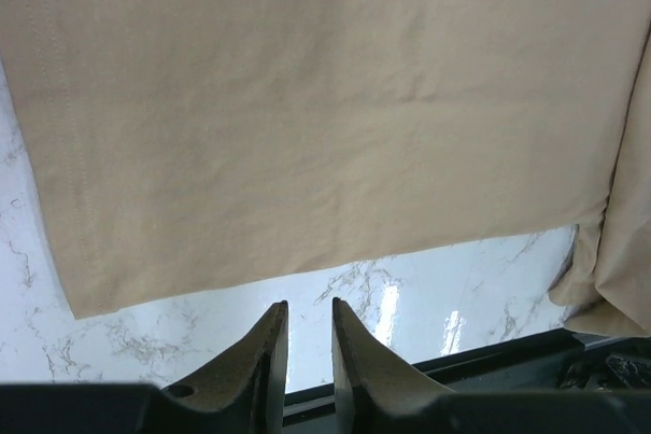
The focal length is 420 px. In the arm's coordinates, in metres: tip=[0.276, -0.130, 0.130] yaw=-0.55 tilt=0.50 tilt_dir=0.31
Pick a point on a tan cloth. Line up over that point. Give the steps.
Tan cloth: at (222, 141)
Going straight down, the gripper lands at: (239, 195)
Gap right in the picture ≈ -0.007 m
Gap up in the picture ≈ 0.032 m
Picture right, in the arm's axes = (cos(yaw), sin(yaw)) = (cos(-0.55), sin(-0.55)) = (0.853, -0.523)
Picture up, in the arm's axes = (-sin(yaw), cos(yaw)) = (0.523, 0.853)
Move = gap right × picture right + gap up × picture up = -0.007 × (0.853, -0.523) + 0.032 × (0.523, 0.853) = (0.011, 0.031) m
Goal = tip + move = (0.276, -0.130) + (0.011, 0.031) = (0.287, -0.099) m
Length of the move = √(0.011² + 0.031²) = 0.033 m
Lined up to begin with (within 0.02 m)? 0.033 ≥ 0.02, so no
